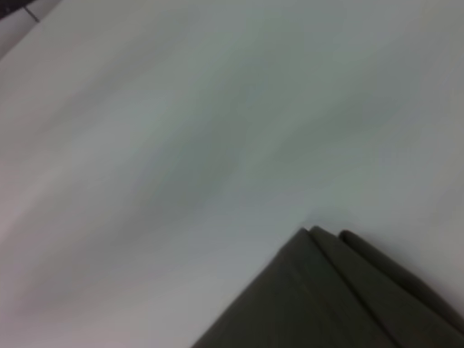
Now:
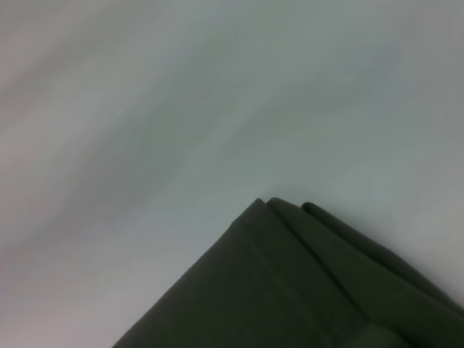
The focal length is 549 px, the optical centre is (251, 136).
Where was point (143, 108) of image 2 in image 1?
[197, 131]
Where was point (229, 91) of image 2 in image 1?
[273, 116]
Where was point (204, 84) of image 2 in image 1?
[251, 109]
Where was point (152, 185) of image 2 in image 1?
[208, 206]
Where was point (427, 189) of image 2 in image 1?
[455, 218]
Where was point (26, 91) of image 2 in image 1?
[90, 111]
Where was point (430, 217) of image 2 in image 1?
[458, 245]
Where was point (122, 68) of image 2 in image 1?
[175, 91]
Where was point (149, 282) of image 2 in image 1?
[210, 296]
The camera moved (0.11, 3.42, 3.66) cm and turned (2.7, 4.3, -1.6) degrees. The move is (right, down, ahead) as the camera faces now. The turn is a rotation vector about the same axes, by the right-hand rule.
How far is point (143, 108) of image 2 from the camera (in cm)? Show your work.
Same point in image 1: (197, 131)
Lens distortion: small
Corrected for the turn = (197, 131) rotated by (-2.7, -4.3, 1.6) degrees = (155, 155)
Disparity in y = 155 - 108 = 47 px
Pixels from centre = 155 - 136 = 19 px
Depth = (focal length · move down - pixels from centre · move ahead) / disparity = (549 · 3.42 - 19 · 3.66) / 47 = (1877.58 - 69.54) / 47 = 1808.04 / 47 = 38.5 cm
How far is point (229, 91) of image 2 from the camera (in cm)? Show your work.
Same point in image 1: (273, 116)
Lens distortion: small
Corrected for the turn = (273, 116) rotated by (-2.7, -4.3, 1.6) degrees = (232, 142)
Disparity in y = 142 - 91 = 51 px
Pixels from centre = 142 - 136 = 6 px
Depth = (focal length · move down - pixels from centre · move ahead) / disparity = (549 · 3.42 - 6 · 3.66) / 51 = (1877.58 - 21.96) / 51 = 1855.62 / 51 = 36.4 cm
